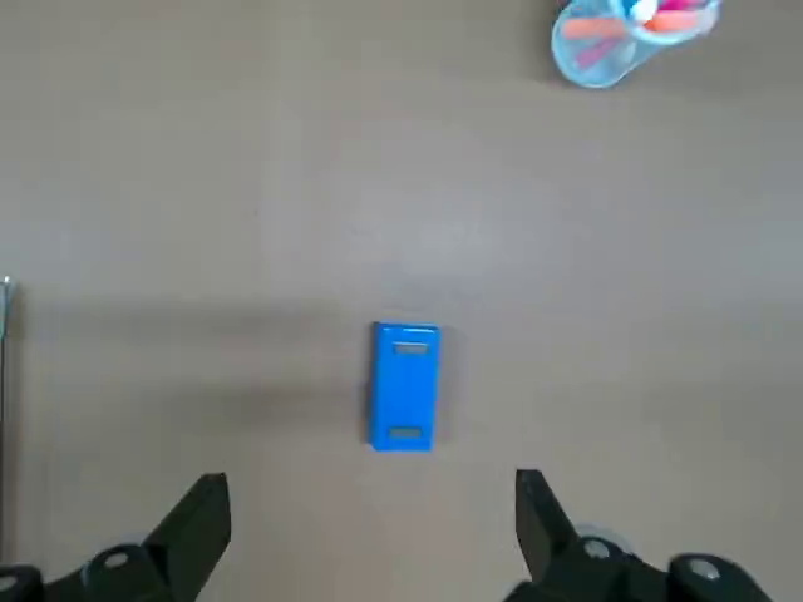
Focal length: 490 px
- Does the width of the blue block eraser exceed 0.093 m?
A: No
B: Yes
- A: No
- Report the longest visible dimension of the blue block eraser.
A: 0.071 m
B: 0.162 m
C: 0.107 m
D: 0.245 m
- C: 0.107 m
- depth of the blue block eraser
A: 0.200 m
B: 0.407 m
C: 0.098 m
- B: 0.407 m
